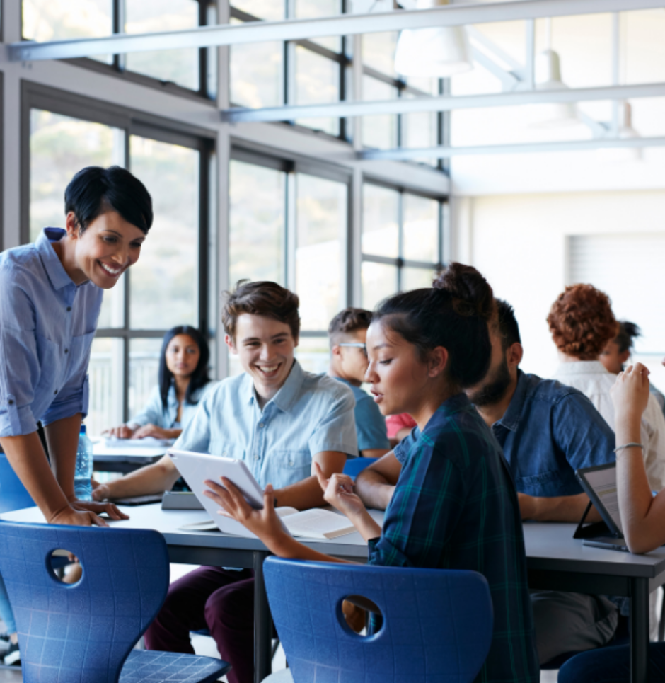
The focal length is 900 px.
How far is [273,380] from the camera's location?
254 cm

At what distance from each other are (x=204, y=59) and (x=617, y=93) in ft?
9.12

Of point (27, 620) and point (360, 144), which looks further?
point (360, 144)

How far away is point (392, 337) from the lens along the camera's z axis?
161 cm

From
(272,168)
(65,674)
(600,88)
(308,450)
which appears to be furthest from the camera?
(272,168)

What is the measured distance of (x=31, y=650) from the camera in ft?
5.83

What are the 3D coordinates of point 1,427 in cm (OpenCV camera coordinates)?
(-74, 19, 202)

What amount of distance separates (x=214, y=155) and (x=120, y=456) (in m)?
3.24

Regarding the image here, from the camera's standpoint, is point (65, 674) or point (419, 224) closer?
point (65, 674)

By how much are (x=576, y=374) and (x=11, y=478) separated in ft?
6.00

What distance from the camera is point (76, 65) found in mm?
4969

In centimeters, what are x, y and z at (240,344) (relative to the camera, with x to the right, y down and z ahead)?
(-26, 1, 254)

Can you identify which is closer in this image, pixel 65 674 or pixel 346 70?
pixel 65 674

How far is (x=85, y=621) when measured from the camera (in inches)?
68.0

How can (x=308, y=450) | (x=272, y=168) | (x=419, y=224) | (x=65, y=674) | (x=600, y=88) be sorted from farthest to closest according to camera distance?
(x=419, y=224) > (x=272, y=168) > (x=600, y=88) > (x=308, y=450) > (x=65, y=674)

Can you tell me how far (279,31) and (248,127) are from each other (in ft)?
8.90

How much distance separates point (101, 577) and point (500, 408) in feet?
3.46

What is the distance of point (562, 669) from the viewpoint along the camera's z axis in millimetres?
1915

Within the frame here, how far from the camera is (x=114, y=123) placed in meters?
5.29

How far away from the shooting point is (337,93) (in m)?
8.00

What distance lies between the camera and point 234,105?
21.6 ft

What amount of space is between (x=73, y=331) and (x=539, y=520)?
48.4 inches

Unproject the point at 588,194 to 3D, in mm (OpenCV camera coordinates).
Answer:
(2710, -1559, 9547)
